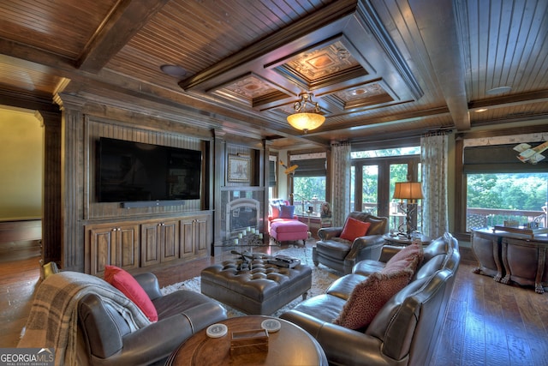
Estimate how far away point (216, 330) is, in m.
1.346
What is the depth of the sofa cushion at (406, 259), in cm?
213.9
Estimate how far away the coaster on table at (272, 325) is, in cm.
141.4
